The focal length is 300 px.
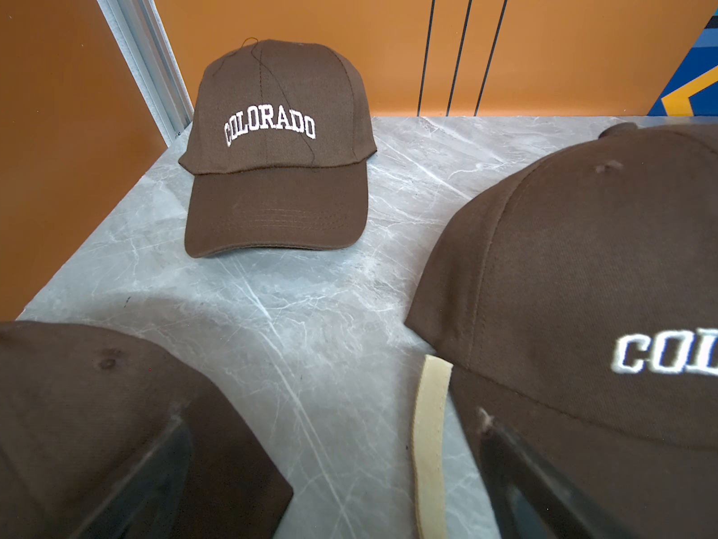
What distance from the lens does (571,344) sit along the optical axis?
0.138 m

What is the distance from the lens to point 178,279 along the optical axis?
0.220 m

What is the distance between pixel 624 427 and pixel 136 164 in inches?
18.73

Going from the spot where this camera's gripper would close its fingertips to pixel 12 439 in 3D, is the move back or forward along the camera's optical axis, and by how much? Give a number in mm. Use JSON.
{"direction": "back", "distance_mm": 26}

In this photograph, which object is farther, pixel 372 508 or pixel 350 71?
pixel 350 71

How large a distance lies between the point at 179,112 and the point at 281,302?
0.354 metres

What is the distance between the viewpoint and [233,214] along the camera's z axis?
216 millimetres

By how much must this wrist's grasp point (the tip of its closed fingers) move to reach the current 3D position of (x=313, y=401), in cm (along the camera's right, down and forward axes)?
(-1.9, 2.0, 7.2)

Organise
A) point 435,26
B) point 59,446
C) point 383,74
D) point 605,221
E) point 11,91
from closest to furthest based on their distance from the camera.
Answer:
point 59,446 < point 605,221 < point 11,91 < point 435,26 < point 383,74

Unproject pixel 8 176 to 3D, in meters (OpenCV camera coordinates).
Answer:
(-0.282, -0.070, 0.219)

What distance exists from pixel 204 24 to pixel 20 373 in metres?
0.412

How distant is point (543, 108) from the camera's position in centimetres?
39.8

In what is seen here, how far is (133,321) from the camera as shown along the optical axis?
0.197 meters

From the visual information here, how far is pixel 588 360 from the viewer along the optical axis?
0.136 meters

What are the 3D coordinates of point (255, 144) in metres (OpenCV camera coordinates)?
(-0.083, -0.093, 0.233)

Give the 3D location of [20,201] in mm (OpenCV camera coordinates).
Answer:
(-280, -52, 227)

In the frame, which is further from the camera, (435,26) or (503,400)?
(435,26)

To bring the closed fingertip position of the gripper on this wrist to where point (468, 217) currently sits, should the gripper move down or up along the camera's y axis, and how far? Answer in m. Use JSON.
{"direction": "up", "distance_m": 0.076}

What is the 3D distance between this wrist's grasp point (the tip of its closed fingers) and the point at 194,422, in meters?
0.052

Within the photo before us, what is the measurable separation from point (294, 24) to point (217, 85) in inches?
6.60

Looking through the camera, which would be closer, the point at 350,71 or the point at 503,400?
the point at 503,400

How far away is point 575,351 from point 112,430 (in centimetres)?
17.4

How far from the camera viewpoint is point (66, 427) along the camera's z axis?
0.254 ft

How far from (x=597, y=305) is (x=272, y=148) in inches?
8.77

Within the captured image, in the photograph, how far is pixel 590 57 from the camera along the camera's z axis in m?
0.357

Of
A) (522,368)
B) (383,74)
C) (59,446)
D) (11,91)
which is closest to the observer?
(59,446)

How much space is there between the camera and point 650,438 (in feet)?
0.443
